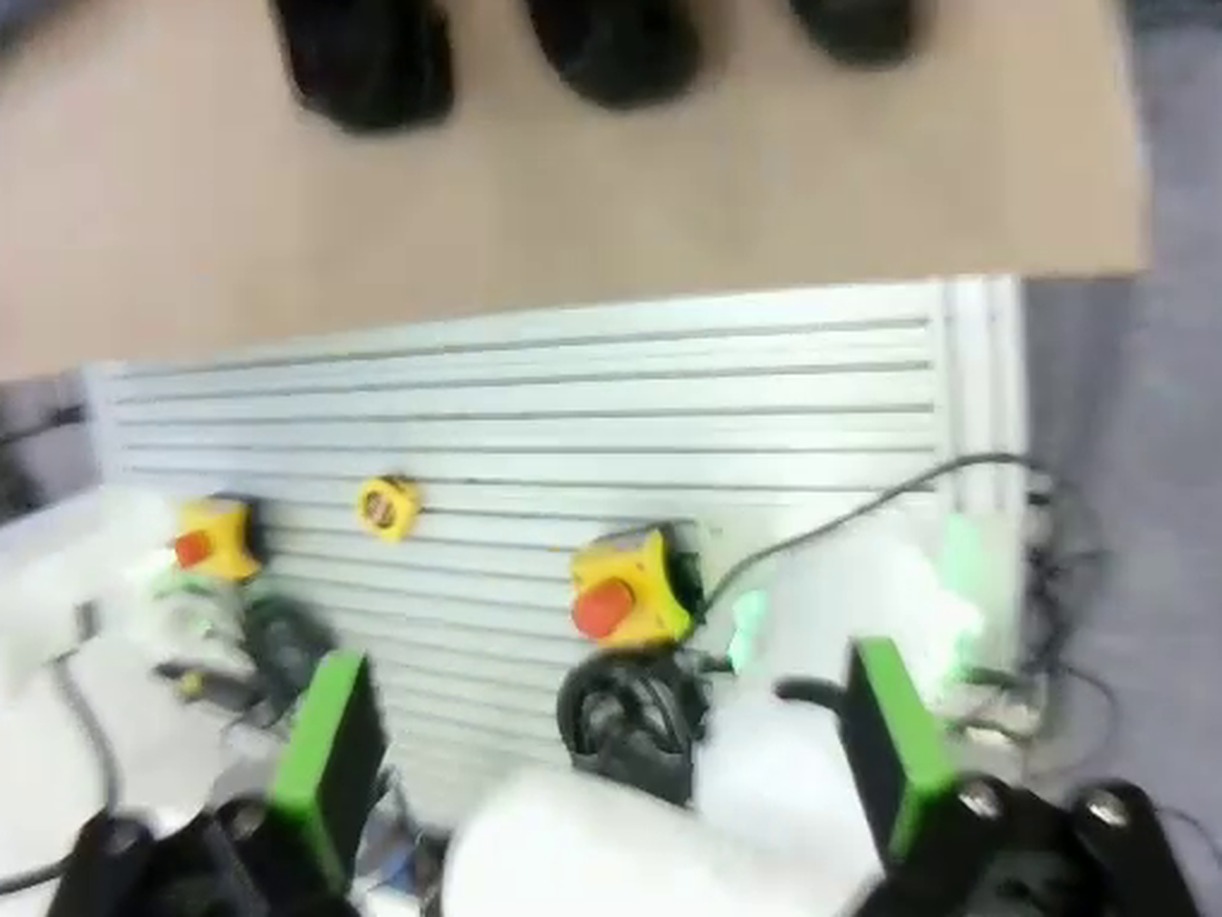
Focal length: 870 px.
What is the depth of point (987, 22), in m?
0.376
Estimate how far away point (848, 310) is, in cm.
58.5
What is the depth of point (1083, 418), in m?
1.199
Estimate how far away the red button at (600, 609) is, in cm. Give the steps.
True size ≈ 4.9 cm
Endpoints: (580, 630), (626, 584)
Apparent size = sqrt((626 - 580)^2 + (630 - 584)^2) = 65 px
Distance = focal length * true size / apparent size = 870 * 4.9 / 65 = 65.6 cm
